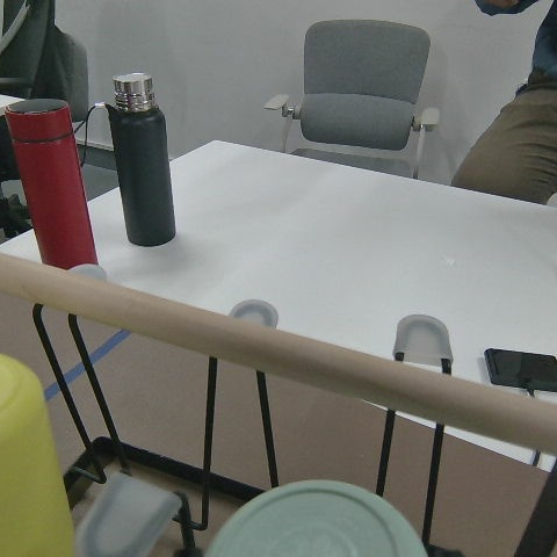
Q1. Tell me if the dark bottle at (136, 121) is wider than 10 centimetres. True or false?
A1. false

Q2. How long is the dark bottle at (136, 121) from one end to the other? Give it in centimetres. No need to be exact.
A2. 23

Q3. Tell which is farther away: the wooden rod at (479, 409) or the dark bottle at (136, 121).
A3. dark bottle

